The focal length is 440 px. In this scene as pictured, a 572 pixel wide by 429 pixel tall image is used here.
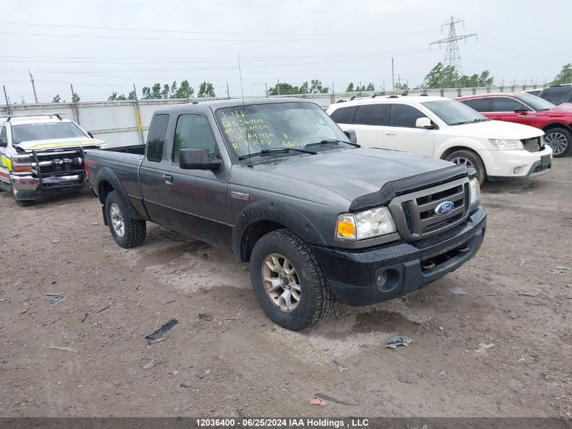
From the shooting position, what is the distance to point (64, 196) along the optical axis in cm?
1071

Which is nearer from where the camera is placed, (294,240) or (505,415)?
(505,415)

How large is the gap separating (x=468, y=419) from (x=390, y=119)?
23.4 feet

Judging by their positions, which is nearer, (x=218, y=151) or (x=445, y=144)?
(x=218, y=151)

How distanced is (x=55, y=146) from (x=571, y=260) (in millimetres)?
9492

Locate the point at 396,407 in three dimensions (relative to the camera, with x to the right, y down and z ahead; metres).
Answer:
(0.68, 1.19, 2.72)

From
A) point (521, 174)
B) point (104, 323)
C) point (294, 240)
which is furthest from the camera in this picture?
point (521, 174)

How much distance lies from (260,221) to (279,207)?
0.33 metres

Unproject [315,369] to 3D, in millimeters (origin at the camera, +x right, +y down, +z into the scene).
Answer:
(211, 1109, 3141)

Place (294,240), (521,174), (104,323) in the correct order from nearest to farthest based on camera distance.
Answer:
1. (294,240)
2. (104,323)
3. (521,174)

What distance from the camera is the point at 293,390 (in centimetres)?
295

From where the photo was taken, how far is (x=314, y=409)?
2744 mm

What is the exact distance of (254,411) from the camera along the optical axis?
109 inches

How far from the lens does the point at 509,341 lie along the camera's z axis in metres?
3.33

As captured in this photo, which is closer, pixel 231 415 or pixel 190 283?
pixel 231 415

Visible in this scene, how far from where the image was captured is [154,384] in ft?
10.2

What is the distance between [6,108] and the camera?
15.9 metres

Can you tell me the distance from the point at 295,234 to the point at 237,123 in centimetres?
140

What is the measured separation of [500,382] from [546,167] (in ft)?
21.9

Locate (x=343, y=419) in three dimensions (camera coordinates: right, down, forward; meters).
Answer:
(0.35, 1.23, 2.65)

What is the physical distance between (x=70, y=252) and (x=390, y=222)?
4951 mm

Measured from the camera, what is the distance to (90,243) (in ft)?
21.7

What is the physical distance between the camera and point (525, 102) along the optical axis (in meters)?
11.1
